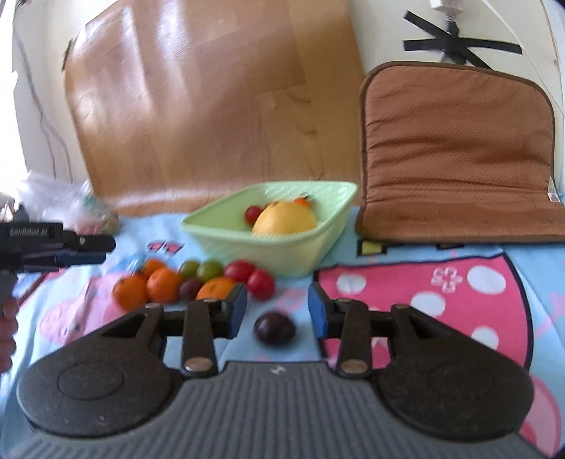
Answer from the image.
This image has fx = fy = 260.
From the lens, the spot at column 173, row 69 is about 422 millimetres away.
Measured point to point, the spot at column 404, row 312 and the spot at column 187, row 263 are 231 millimetres apart.
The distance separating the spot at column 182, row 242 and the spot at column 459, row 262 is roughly 363 millimetres.
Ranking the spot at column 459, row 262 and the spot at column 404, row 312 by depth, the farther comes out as the spot at column 459, row 262.
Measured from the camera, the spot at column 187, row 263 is 266 millimetres away.
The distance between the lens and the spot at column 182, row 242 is 380 millimetres.
